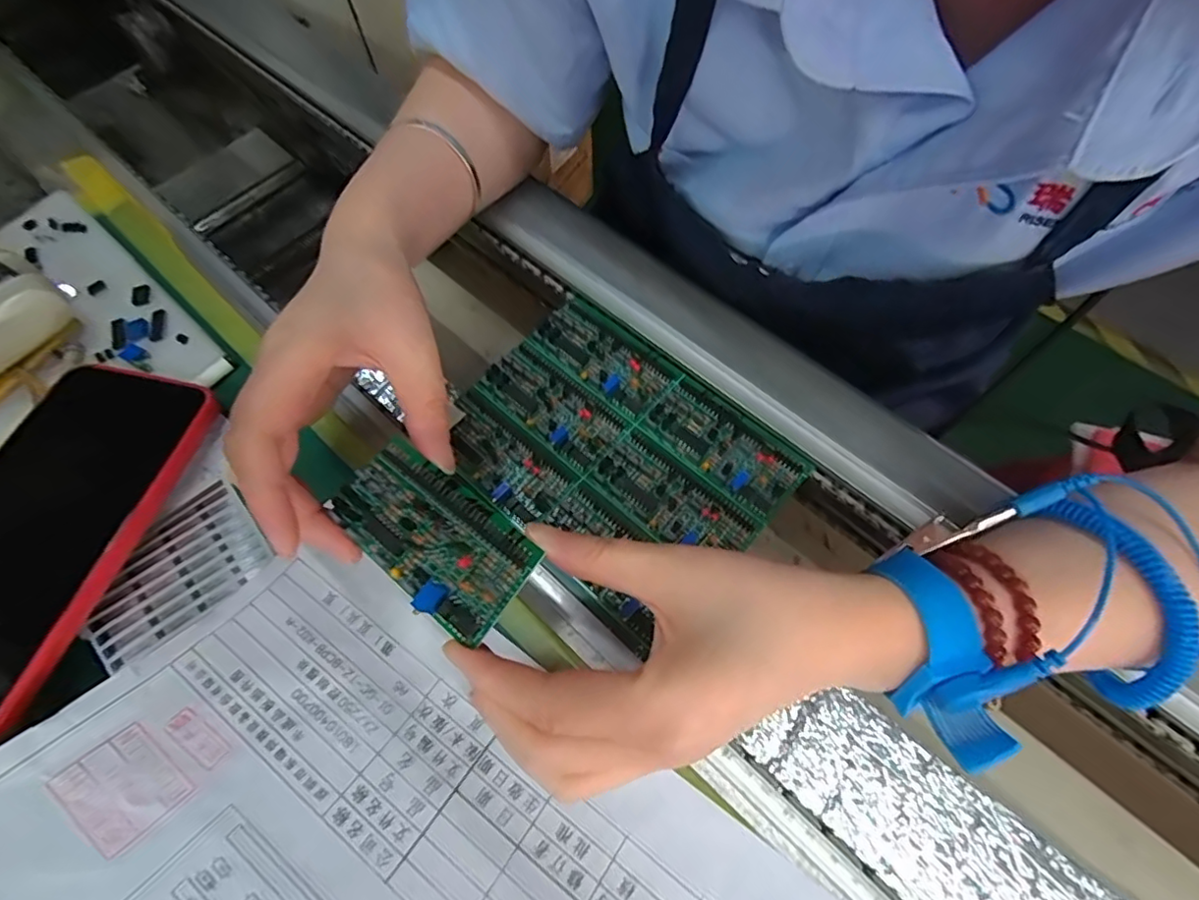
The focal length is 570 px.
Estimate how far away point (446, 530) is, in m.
0.200
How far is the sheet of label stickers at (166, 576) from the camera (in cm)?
25.7
